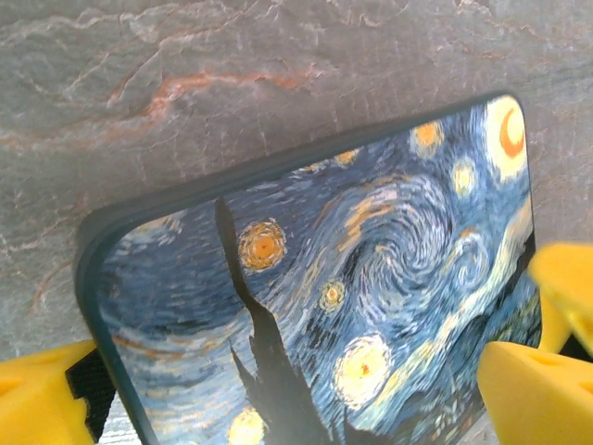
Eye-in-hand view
[request] Point <253, 161> to point <398, 289>, how far? Measure in inches. A rough figure will do.
[reply] 3 inches.
[request] Based on this photo, what's the distance between point <308, 176> and point <140, 199>? Measure in inches. A rough figure will do.
[reply] 3 inches.
[request] Length of the straight line joining point <436, 400> and point <254, 239>? Measure in inches. A rough figure will do.
[reply] 4 inches.
[request] Is point <253, 161> set back farther from the camera than point <398, 289>?
[reply] Yes.
[request] Which one's further back, point <308, 176> or point <140, 199>?
[reply] Point <140, 199>.
